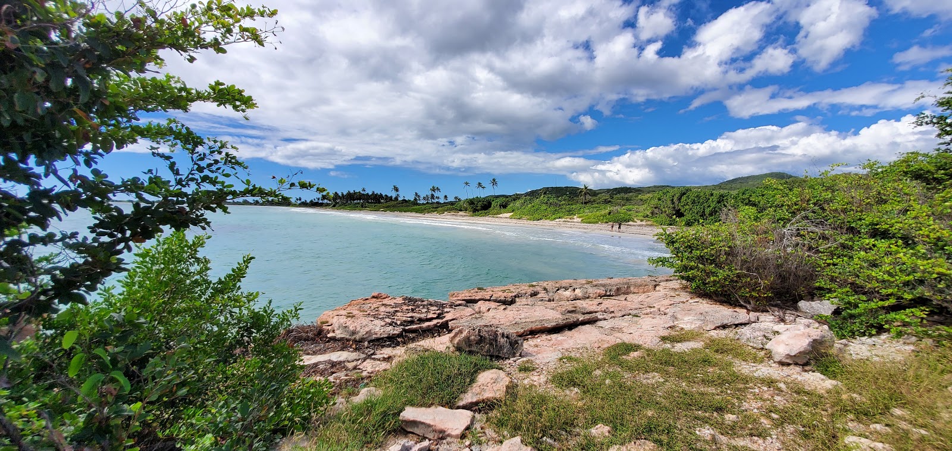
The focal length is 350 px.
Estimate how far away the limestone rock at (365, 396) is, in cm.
403.9
